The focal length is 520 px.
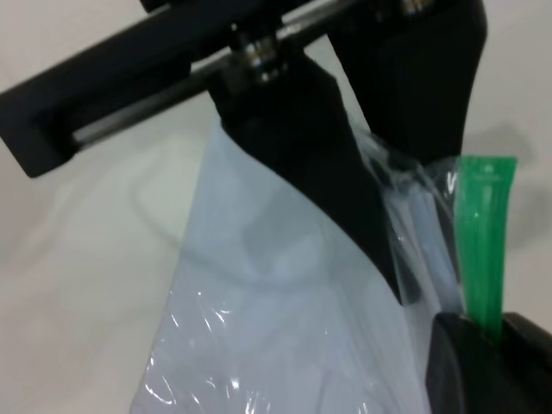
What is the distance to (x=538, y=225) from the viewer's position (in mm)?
252

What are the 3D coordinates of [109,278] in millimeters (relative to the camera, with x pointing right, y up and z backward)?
(-94, -39, -307)

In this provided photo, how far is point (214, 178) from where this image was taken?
0.315 m

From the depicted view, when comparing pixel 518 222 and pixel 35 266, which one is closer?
pixel 518 222

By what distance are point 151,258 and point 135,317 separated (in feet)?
0.113

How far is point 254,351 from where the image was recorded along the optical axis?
0.282m

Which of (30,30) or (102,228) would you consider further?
(30,30)

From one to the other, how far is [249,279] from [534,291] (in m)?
0.143

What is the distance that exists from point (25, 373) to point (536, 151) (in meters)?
0.303

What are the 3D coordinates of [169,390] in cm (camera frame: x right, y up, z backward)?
(-5.5, -9.8, -28.8)

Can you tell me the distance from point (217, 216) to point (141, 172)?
0.183ft

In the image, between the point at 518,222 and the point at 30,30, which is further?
the point at 30,30

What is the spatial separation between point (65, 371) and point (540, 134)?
28.3cm

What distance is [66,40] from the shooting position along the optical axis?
0.374m

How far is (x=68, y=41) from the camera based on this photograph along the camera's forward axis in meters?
0.373

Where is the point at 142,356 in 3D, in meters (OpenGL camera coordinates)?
(-0.072, -0.081, -0.294)

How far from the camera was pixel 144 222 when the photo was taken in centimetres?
31.1

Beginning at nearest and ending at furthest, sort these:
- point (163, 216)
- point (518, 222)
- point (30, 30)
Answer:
point (518, 222) → point (163, 216) → point (30, 30)

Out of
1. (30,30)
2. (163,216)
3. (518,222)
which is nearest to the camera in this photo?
(518,222)

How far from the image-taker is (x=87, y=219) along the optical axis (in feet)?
1.054

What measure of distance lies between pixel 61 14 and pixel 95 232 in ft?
0.569

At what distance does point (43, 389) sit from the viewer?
0.986 ft

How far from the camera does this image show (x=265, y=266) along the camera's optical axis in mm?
294
